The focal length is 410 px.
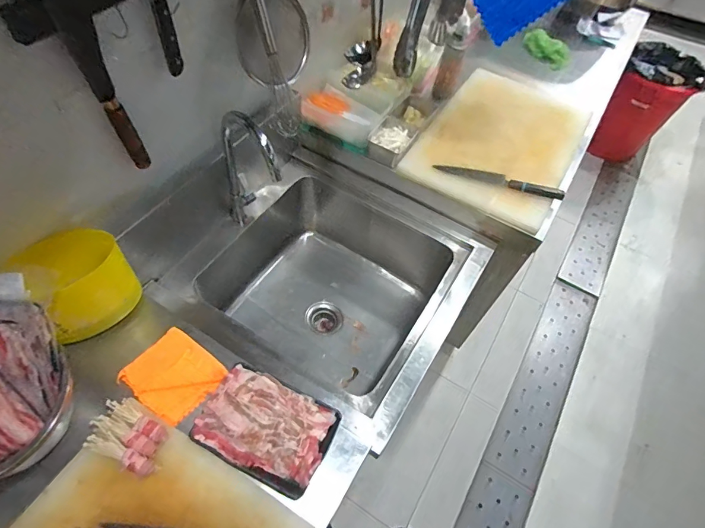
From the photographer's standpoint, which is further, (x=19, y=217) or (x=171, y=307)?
(x=171, y=307)

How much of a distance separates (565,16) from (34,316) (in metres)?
1.815

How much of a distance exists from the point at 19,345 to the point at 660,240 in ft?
8.528

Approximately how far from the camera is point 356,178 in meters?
1.192

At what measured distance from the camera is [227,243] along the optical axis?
3.373 feet

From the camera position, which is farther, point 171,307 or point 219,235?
point 219,235

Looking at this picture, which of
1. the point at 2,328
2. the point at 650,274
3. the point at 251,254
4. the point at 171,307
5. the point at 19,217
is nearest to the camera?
the point at 2,328

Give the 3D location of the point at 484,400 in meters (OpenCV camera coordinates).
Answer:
(0.496, 0.523, 1.552)

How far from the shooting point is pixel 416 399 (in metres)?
1.537

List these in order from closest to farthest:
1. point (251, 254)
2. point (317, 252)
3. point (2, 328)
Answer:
point (2, 328)
point (251, 254)
point (317, 252)

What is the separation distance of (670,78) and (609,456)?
6.127ft

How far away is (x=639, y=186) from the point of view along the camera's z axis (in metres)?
2.343

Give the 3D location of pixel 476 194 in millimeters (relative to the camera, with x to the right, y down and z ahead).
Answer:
(320, -176, 1103)

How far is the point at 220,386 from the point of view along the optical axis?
0.707 metres

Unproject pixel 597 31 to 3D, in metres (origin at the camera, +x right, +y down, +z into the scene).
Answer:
(0.868, -0.823, 1.583)

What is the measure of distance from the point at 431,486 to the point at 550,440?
48.7 cm

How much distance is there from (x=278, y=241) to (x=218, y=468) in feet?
2.379

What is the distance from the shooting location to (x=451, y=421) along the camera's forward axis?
1.496 metres

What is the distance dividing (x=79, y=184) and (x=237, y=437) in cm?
56.1

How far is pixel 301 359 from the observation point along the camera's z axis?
3.758 feet

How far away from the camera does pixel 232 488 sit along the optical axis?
62.8 centimetres

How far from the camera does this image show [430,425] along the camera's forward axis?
4.850 ft

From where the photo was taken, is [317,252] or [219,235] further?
[317,252]
